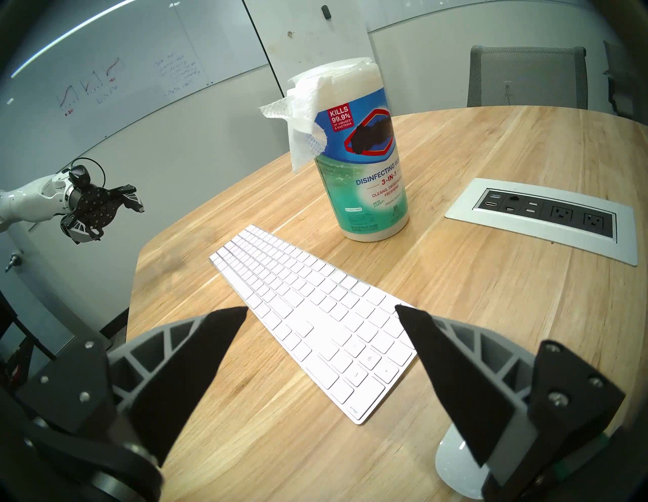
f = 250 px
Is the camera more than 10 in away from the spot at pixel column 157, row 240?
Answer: Yes
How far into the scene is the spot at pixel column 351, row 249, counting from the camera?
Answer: About 14.0 in
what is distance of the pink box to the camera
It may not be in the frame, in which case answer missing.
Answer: missing
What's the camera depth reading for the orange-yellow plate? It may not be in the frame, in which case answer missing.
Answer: missing
